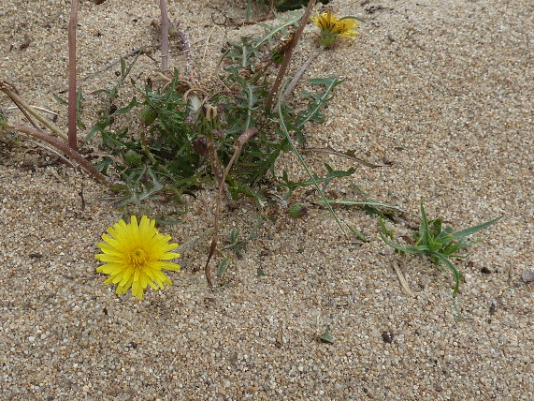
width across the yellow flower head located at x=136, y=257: 3.3 cm.
